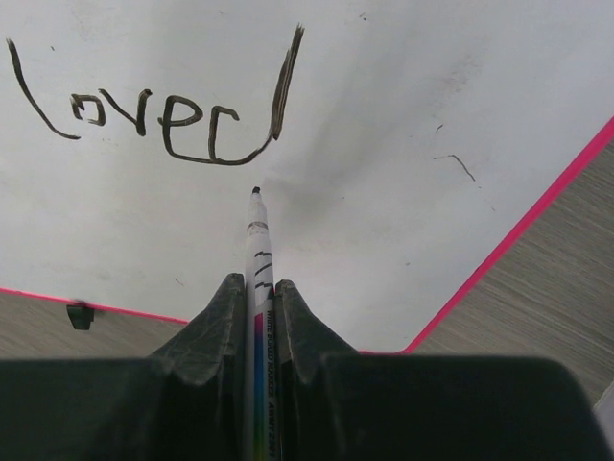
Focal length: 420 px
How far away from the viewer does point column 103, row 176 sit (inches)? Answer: The depth is 8.2 inches.
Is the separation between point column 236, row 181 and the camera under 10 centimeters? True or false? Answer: false
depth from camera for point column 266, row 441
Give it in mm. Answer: 85 millimeters or so.
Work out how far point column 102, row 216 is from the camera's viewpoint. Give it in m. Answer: Its depth is about 0.237 meters.
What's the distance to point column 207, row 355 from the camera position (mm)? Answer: It's about 77 millimeters away.
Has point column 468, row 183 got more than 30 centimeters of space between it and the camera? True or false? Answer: false
